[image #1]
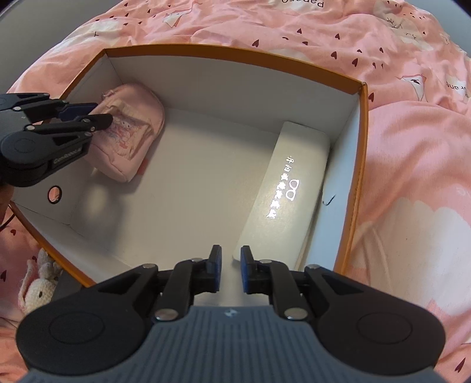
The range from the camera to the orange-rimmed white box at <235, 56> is 18.5 cm.
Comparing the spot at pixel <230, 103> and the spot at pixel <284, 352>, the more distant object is the spot at pixel <230, 103>.
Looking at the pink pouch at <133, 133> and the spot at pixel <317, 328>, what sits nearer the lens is the spot at pixel <317, 328>.
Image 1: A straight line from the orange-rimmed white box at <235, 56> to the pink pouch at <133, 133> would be 15.2 cm long.
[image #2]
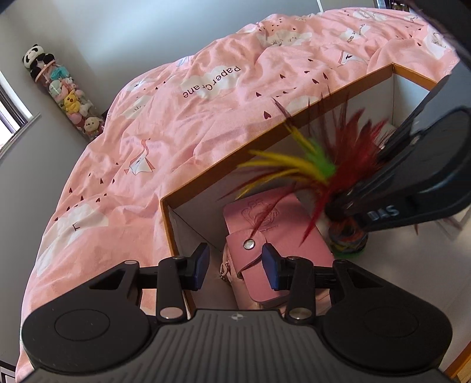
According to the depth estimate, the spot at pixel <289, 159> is 16.8 cm from the camera.
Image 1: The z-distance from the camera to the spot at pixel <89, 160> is 22.7 cm.
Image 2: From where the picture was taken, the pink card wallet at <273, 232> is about 17.4 cm away.
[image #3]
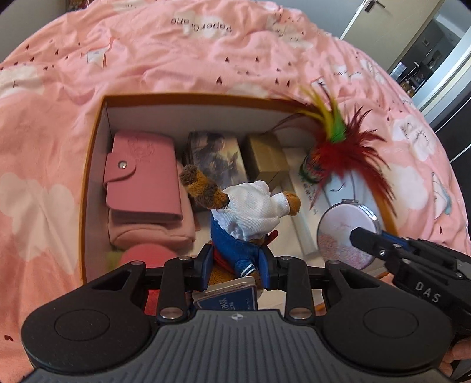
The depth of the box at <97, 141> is 16.1 cm.
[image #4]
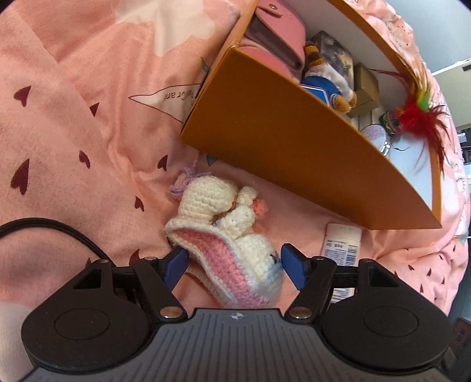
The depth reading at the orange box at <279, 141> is 13.6 cm.
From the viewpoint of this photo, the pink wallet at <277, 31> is 15.7 cm away.
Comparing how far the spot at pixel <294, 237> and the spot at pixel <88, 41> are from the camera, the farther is the spot at pixel <294, 237>.
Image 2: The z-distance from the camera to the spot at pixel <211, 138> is 33.8 cm.
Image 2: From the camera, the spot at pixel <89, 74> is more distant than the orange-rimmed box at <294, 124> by 128.9 cm.
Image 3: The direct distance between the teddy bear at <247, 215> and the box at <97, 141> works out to 14.5 cm.
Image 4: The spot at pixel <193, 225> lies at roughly 12.7 cm from the camera.
